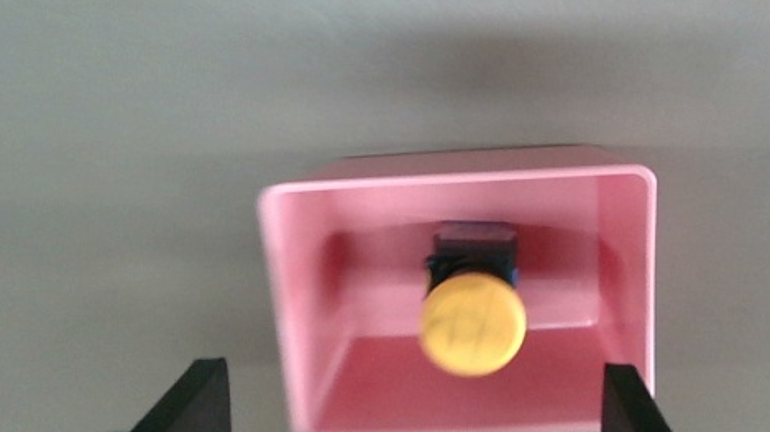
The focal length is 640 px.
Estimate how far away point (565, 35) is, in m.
0.297
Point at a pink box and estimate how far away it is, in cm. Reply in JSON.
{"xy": [348, 229], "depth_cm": 31.7}
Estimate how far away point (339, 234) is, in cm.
31.7
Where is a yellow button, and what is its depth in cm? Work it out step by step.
Pixel: (472, 326)
Edges: (422, 324), (526, 324)
Apparent size = 526 - 422 = 104 px
Actual size ≈ 3.8 cm
Depth = focal length * actual size / apparent size = 640 * 3.8 / 104 = 23.4 cm
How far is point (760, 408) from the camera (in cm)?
33.5
